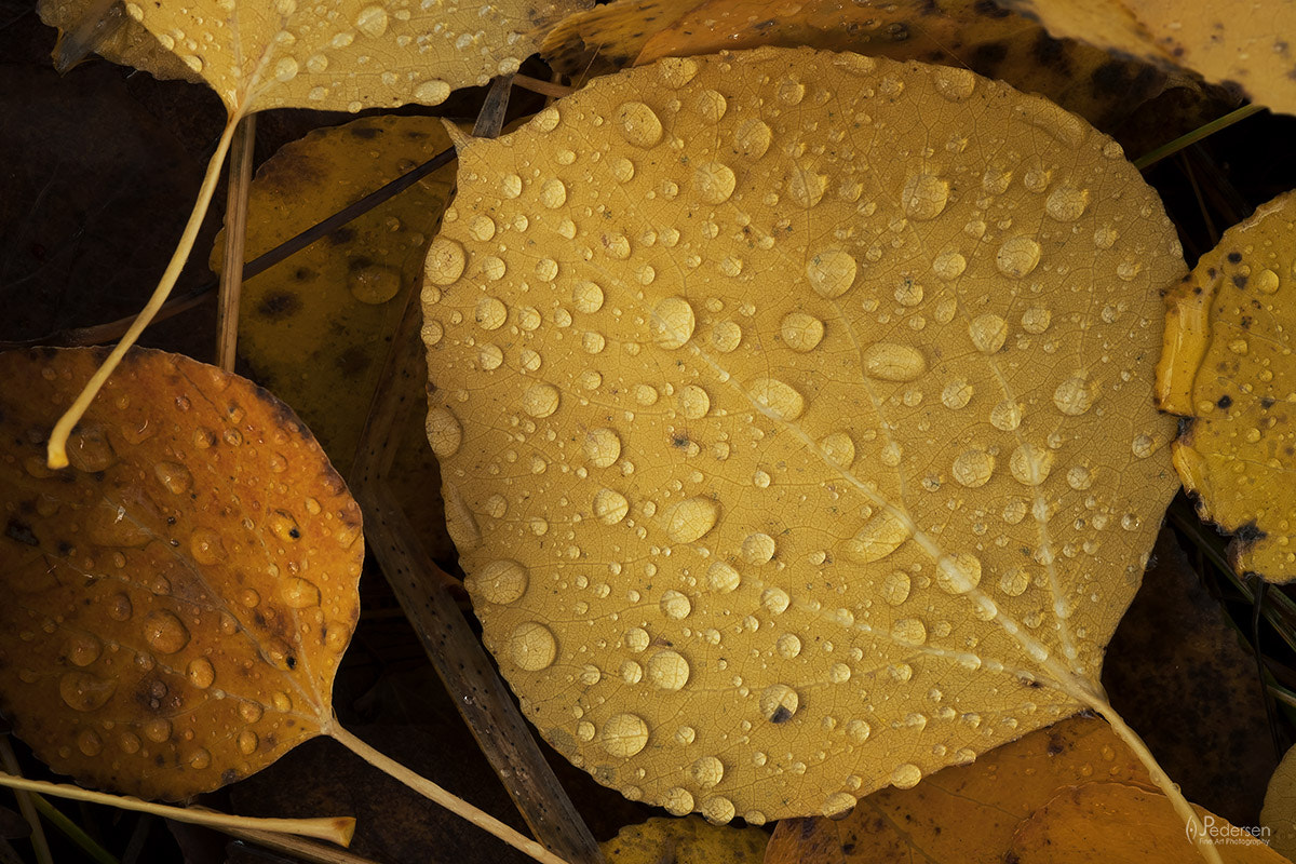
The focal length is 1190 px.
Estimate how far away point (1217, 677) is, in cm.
10.1
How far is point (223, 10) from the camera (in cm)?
8.5
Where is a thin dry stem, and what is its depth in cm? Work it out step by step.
Pixel: (149, 307)
Endpoints: (51, 468), (238, 118)
Size in the image = sqrt((238 - 51)**2 + (468 - 118)**2) = 397 px
True size ~ 2.6 cm
Distance from the camera = focal length * true size / size in the image = 1190 * 2.6 / 397 = 7.8 cm
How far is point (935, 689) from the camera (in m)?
0.087
